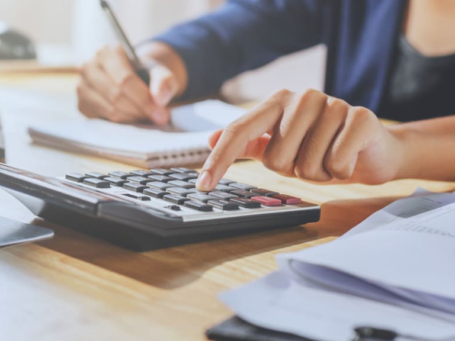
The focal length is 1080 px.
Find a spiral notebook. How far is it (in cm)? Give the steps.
Position in the image: (144, 137)
Endpoints: (35, 142), (243, 112)
Span in the image = √((243 - 35)² + (142 - 112)²) = 210 px
True span ≈ 16.8 cm
Depth = focal length · true span / span in the image = 1080 · 16.8 / 210 = 86.4 cm
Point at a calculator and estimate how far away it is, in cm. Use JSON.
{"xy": [149, 205], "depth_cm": 63.5}
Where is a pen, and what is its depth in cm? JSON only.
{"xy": [125, 43], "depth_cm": 96.0}
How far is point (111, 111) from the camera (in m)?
0.943
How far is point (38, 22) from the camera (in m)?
1.821
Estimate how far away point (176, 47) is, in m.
1.151
